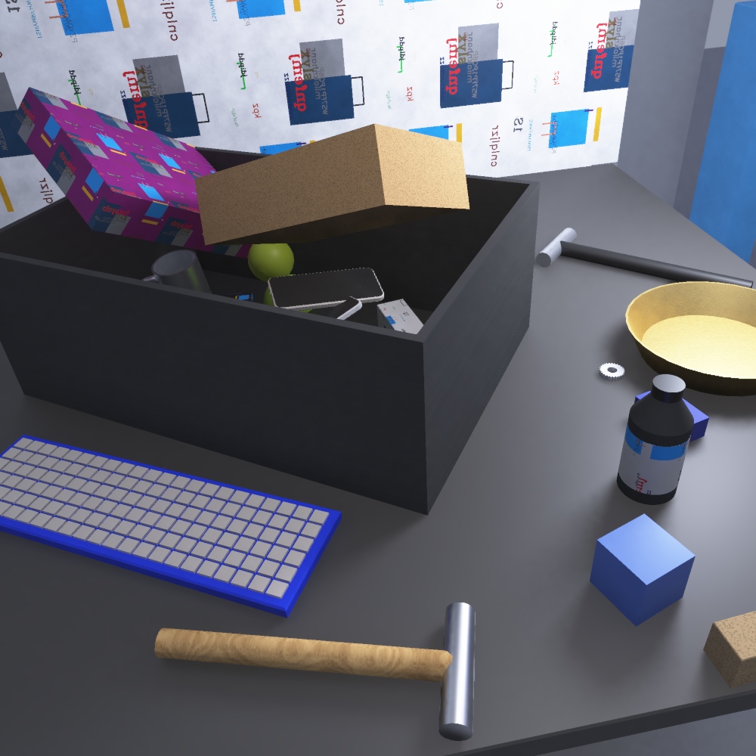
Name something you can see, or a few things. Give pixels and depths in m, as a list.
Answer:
- bin (333, 188): 0.752 m
- gear (611, 376): 0.917 m

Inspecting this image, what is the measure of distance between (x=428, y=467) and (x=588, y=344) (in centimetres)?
39.5

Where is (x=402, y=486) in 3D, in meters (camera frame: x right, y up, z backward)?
(0.026, -0.114, -0.741)

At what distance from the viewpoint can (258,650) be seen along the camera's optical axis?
60.5 centimetres

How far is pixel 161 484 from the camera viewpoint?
31.20 inches

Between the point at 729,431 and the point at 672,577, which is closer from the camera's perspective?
the point at 672,577

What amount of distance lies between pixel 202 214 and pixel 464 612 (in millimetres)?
557

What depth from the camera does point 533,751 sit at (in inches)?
22.30

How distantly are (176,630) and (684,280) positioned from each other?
89.4cm

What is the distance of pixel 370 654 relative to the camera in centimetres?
59.4

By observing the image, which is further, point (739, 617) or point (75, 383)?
point (75, 383)

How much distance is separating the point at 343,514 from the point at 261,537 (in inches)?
3.67

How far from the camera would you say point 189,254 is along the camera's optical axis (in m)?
1.060

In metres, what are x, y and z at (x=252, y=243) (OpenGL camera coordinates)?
(-0.165, 0.177, -0.925)

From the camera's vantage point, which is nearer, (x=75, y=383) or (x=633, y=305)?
(x=75, y=383)

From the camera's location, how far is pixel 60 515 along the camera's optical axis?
29.87 inches

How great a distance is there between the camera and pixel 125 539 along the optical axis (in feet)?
2.382

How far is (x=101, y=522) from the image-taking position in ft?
2.461
